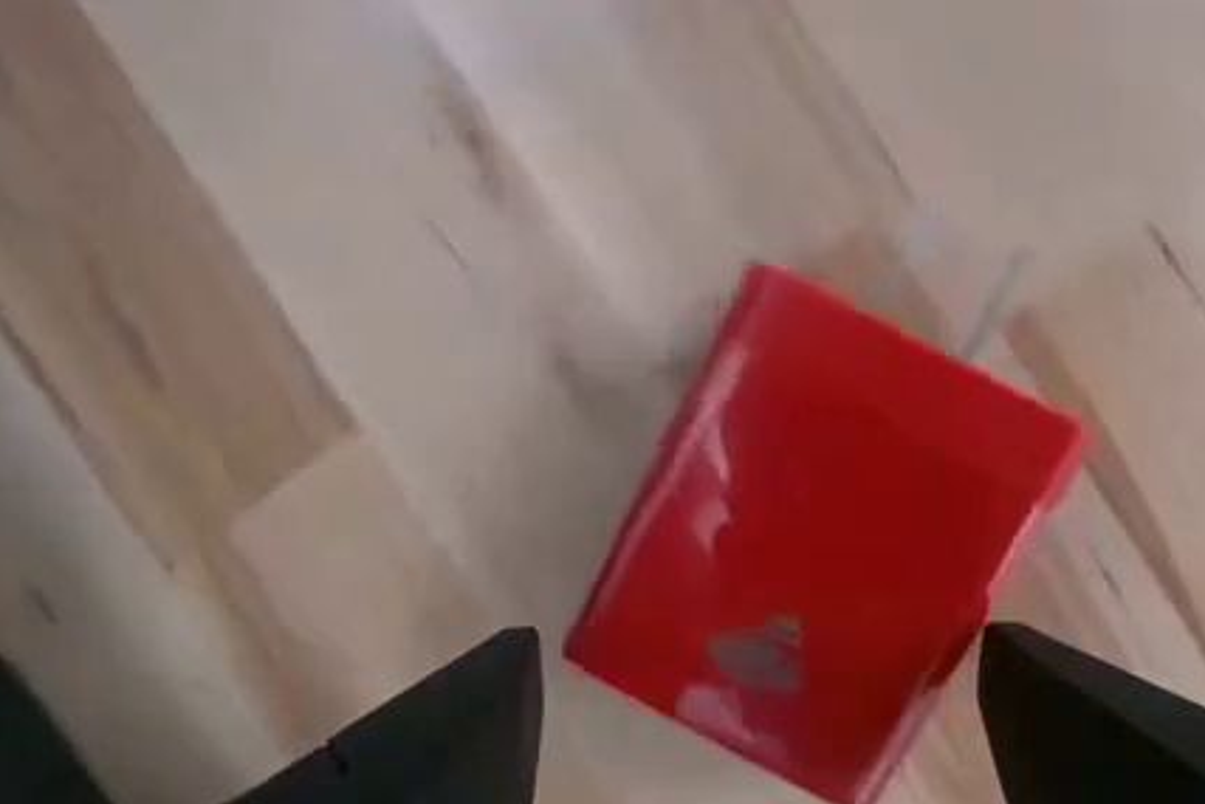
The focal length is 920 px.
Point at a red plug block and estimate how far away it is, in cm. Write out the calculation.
Location: (859, 475)
Endpoints: (720, 741), (925, 345)
Apparent size = sqrt((925 - 720)^2 + (741 - 345)^2) = 446 px
Real size ≈ 5.1 cm
Depth = focal length * real size / apparent size = 920 * 5.1 / 446 = 10.5 cm
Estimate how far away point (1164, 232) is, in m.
0.121
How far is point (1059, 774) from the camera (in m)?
0.087
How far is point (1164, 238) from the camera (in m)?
0.121
